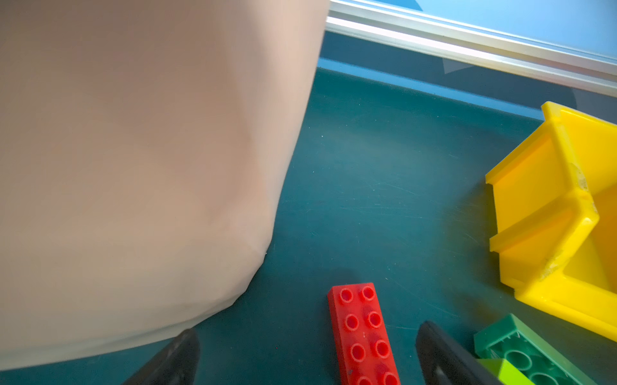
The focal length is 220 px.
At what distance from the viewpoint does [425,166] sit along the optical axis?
25.6 cm

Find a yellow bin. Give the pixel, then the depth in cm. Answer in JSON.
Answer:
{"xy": [561, 217], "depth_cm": 15.1}

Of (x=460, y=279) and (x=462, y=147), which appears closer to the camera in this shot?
(x=460, y=279)

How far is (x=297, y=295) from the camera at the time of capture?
0.537ft

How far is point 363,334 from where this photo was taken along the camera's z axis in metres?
0.140

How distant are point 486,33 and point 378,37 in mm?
131

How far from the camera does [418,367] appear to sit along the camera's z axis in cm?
15.0

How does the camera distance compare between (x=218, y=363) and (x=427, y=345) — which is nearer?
(x=427, y=345)

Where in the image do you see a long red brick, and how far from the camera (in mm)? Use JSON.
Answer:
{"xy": [362, 333], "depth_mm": 140}

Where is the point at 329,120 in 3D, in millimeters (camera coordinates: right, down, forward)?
(32, -102, 281)

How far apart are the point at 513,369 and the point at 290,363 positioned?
13.7 cm

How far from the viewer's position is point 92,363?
0.424 feet

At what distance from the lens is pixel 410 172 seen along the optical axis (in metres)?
0.248

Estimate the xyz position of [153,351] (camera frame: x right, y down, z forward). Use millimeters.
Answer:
(-96, 87, 136)

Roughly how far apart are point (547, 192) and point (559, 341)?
111mm

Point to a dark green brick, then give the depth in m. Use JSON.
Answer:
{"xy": [521, 350], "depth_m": 0.137}

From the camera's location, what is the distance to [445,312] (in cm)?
17.1

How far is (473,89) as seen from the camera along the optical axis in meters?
0.333

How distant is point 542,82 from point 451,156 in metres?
0.186

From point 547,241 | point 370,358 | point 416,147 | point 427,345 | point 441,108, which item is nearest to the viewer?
point 427,345
